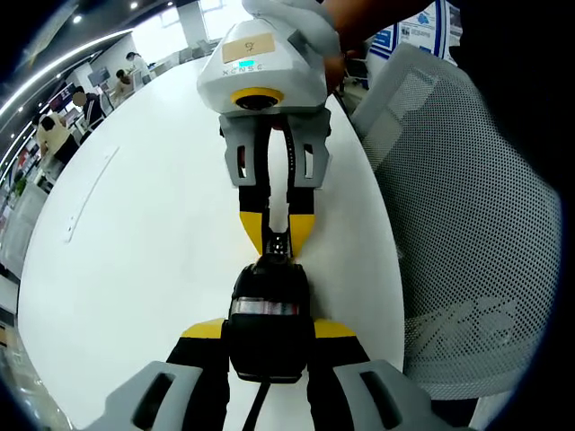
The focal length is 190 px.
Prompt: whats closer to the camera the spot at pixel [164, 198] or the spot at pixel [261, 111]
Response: The spot at pixel [261, 111] is in front.

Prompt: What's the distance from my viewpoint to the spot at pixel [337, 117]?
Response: It's about 31.0 cm away.

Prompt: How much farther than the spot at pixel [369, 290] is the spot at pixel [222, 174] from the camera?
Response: 9.0 cm behind.

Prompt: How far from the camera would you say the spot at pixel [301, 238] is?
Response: The camera is 17.0 cm from the spot at pixel [301, 238].

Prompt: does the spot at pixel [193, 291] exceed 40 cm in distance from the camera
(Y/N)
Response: N

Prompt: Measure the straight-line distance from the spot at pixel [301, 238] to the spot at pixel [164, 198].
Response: Just about 21.1 cm.

